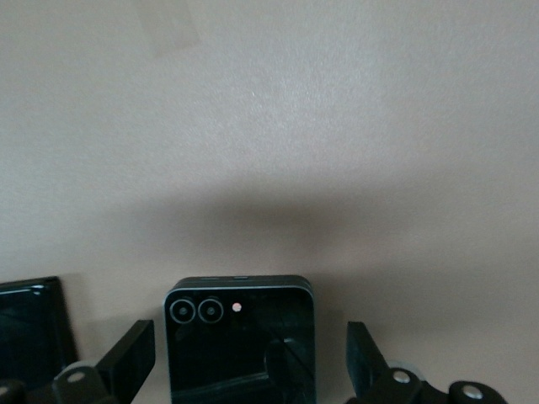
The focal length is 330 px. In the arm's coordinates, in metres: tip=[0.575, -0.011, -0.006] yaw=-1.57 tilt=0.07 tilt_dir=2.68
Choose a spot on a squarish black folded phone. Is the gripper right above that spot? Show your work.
Squarish black folded phone: pixel (240, 337)
Spot straight below the gripper: (251, 329)
Error right in the picture ~ -0.004 m
Error up in the picture ~ 0.003 m
Picture right, in the arm's axes = (cos(yaw), sin(yaw)) = (cos(-1.57), sin(-1.57)) = (0.001, -1.000)
Picture up, in the arm's axes = (-sin(yaw), cos(yaw)) = (1.000, 0.001)
Move = error right * picture right + error up * picture up = -0.004 * (0.001, -1.000) + 0.003 * (1.000, 0.001) = (0.003, 0.004) m
New position = tip + move = (0.575, -0.011) + (0.003, 0.004) = (0.578, -0.007) m
Distance to move = sqrt(0.003**2 + 0.004**2) = 0.005 m
Lined up (within 0.02 m)? 0.005 < 0.02, so yes
